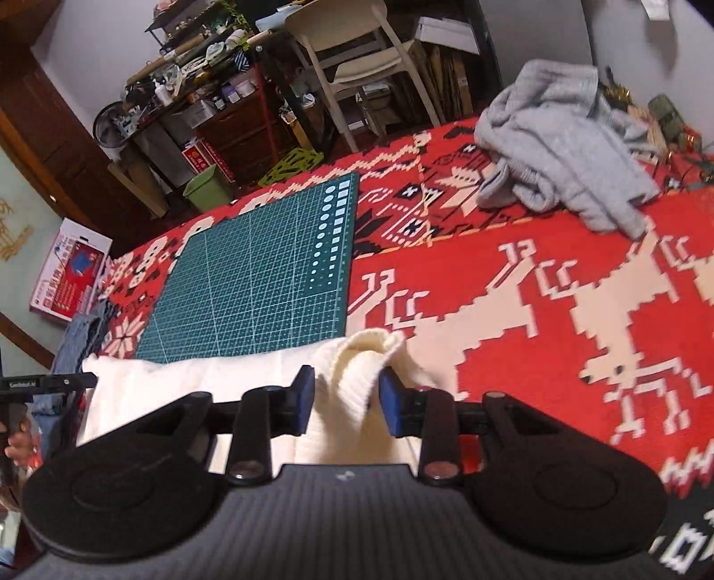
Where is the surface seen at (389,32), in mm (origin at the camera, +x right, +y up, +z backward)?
(148, 840, -820)

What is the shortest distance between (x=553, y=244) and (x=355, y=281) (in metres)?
0.163

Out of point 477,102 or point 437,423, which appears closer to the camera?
point 437,423

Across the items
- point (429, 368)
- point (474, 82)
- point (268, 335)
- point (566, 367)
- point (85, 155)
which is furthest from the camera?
point (85, 155)

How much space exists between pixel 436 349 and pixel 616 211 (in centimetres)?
17.3

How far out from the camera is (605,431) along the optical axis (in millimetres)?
122

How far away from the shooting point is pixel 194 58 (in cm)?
142.5

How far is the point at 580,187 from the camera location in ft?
0.665

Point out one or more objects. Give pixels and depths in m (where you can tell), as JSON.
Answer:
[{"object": "sweater", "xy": [201, 379]}, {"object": "crumpled grey garment", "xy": [562, 147], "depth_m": 0.214}]

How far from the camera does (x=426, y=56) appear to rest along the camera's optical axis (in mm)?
1130

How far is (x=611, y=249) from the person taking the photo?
179 millimetres

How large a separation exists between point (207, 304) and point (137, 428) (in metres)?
0.313

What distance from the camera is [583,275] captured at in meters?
0.182

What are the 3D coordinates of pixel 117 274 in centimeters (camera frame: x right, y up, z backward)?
(-49.5, 4.1, -60.2)

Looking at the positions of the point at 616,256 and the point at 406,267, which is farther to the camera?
the point at 406,267

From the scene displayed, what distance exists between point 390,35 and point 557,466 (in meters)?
1.169

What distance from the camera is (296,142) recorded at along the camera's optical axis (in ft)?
5.514

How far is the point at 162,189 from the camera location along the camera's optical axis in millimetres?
2415
